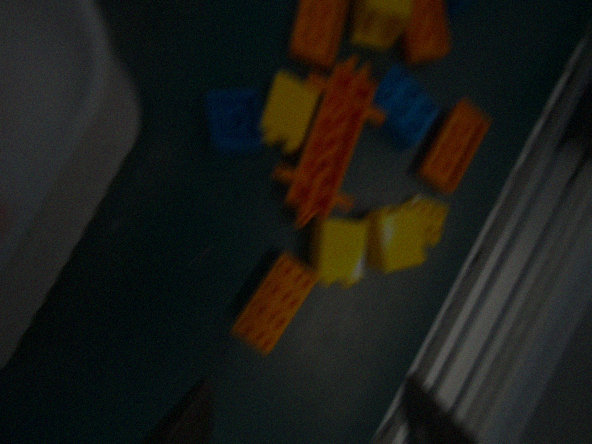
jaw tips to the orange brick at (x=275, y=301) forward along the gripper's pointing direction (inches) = 3
